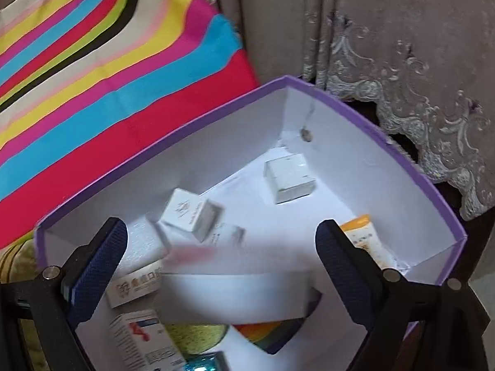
1. To head to the striped cloth seen at column 113, row 53, should the white carton seen at column 188, row 213 move down or up in the image?
Up
2. Taking the small white cube box seen at column 289, row 179 as the fixed target, in which direction, right or left, must the striped cloth seen at column 113, row 53 travel within the frame?
Right
3. In this wrist-camera image, is the striped cloth seen at column 113, row 53 closer to the camera than the white carton seen at column 188, row 213 or farther from it?
Farther
4. Find the white carton seen at column 188, row 213 in the image. Is the small white cube box seen at column 289, row 179 to the right or left of it?
Right
5. To put the small white cube box seen at column 289, row 179 at the striped cloth seen at column 113, row 53, which way in the frame must it move? Answer with up or down.
Up
6. Does the white carton seen at column 188, row 213 measure over 13 cm across? (Y/N)
N
